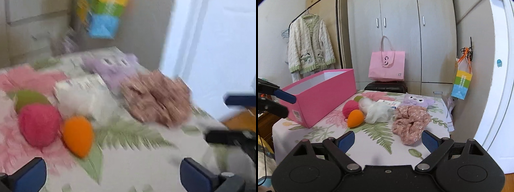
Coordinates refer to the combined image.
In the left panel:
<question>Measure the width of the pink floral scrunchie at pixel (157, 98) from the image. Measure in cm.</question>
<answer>11.0</answer>
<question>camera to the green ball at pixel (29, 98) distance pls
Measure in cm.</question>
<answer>32.8</answer>
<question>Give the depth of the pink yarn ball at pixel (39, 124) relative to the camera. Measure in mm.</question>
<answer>296</answer>
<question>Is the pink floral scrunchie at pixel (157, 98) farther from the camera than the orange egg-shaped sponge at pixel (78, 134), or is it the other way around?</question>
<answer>pink floral scrunchie</answer>
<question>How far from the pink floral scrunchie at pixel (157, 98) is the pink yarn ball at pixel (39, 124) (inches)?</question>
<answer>7.2</answer>
